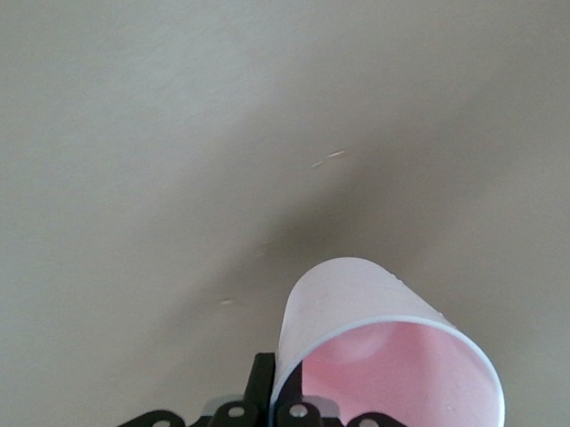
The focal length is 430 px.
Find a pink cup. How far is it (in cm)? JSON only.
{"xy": [378, 351], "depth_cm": 21.0}
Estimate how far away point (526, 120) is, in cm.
30.1
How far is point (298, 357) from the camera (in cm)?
13.1
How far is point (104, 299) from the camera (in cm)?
29.5
